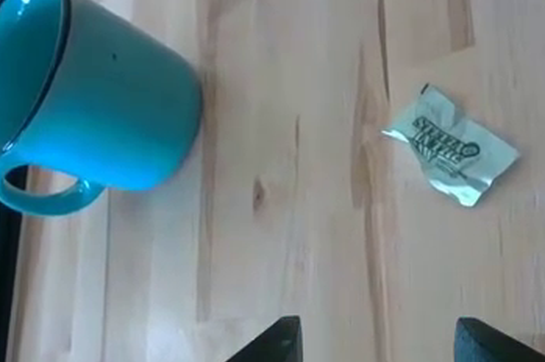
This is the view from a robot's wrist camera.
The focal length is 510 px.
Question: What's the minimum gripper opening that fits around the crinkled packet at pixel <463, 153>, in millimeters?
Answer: 30 millimeters

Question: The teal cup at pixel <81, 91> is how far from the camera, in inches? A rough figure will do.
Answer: 10 inches

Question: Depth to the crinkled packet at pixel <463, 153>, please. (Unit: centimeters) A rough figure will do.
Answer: 21 centimeters

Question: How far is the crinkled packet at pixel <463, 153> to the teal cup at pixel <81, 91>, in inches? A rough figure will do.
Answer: 8 inches

